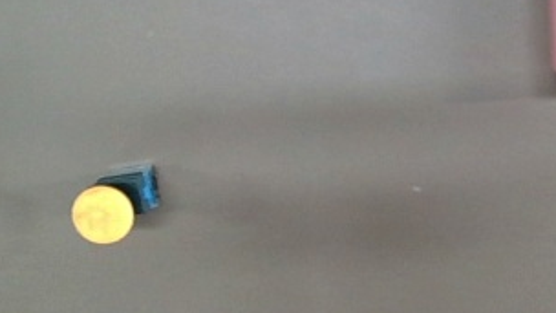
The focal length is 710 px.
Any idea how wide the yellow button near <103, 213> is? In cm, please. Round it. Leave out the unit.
4
